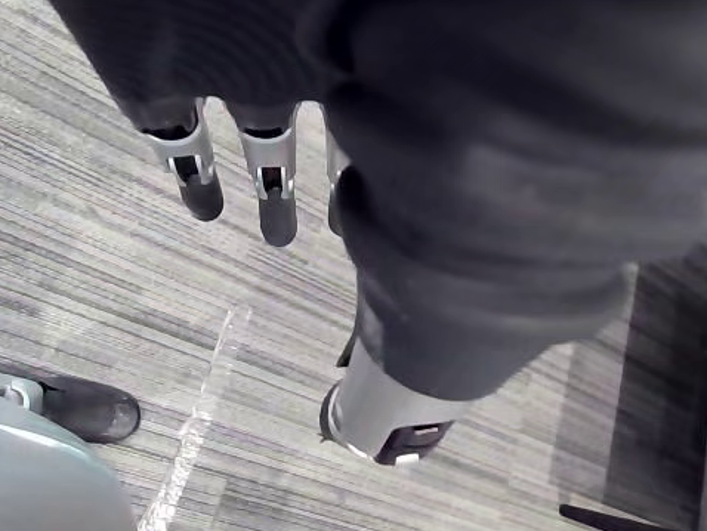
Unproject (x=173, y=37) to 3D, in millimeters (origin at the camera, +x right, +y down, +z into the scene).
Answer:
(-24, -31, 62)

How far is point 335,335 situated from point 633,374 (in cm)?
67.5

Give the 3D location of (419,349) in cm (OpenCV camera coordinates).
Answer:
(0.9, 1.1, 5.9)

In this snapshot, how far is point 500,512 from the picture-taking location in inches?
29.81

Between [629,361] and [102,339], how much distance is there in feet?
3.198

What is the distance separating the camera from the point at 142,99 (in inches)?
3.16

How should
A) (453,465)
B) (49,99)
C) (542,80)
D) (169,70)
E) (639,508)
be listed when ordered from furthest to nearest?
(639,508) → (453,465) → (49,99) → (169,70) → (542,80)

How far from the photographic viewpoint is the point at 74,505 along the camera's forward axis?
5.75 inches

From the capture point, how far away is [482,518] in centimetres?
74.0

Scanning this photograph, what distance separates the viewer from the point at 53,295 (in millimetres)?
524

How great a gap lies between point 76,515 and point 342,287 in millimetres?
559

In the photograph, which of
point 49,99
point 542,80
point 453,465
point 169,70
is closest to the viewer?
point 542,80

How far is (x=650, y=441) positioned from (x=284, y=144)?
1.095 metres

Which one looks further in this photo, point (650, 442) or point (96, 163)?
point (650, 442)

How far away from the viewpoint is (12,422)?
173mm

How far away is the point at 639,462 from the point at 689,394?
8.68 inches

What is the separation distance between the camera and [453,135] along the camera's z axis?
0.043 metres

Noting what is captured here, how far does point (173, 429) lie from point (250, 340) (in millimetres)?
150

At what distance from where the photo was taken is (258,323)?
2.057 ft

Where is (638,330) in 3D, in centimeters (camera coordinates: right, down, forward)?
(60.1, 14.0, 97.2)

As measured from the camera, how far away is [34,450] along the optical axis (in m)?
0.155

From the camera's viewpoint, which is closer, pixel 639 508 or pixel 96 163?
pixel 96 163

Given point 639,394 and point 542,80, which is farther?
point 639,394
